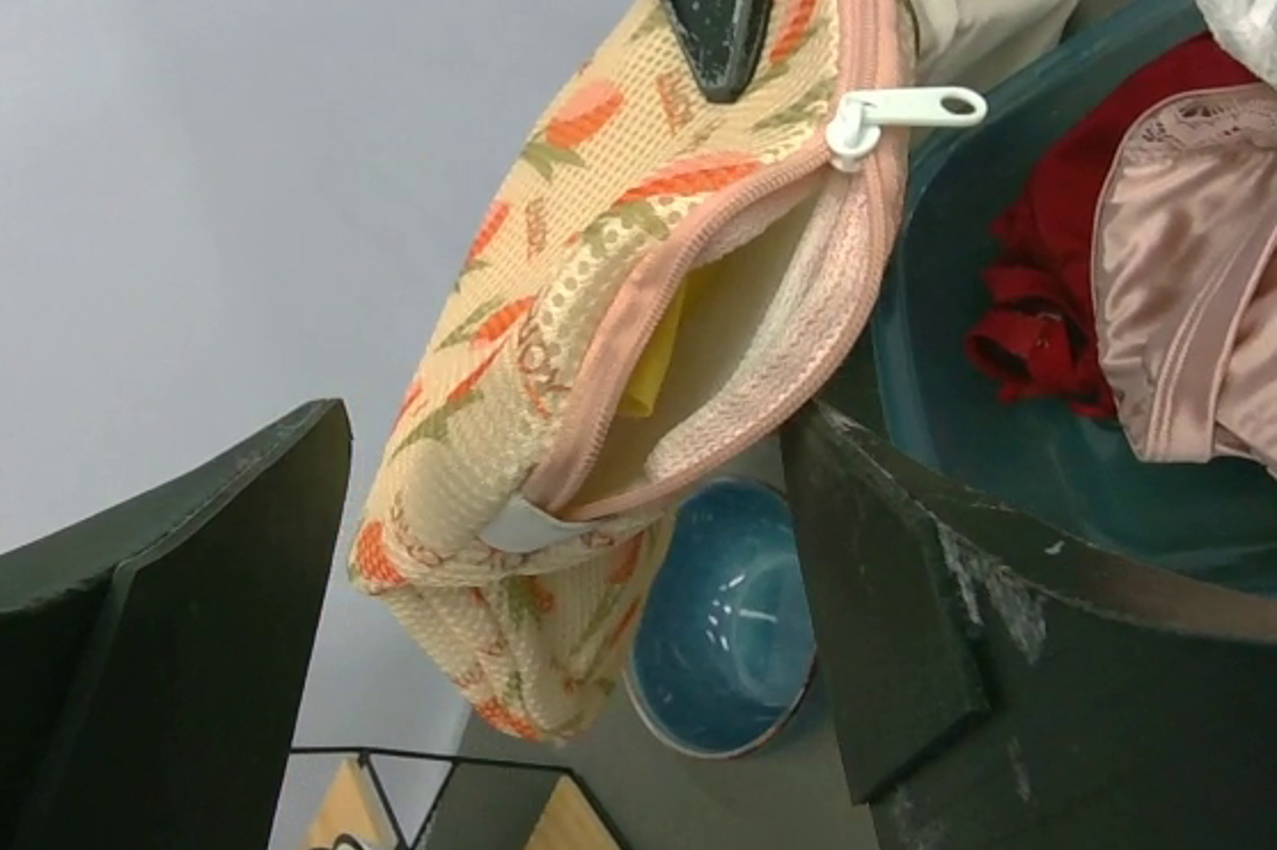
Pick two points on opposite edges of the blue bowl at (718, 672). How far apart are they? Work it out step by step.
Real size ≈ 13.7 cm
Edges: (690, 755), (777, 494)
Apparent size = √((777 - 690)² + (755 - 494)²) = 275 px
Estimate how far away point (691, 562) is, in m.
0.516
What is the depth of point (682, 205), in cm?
13.5
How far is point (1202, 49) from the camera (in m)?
0.350
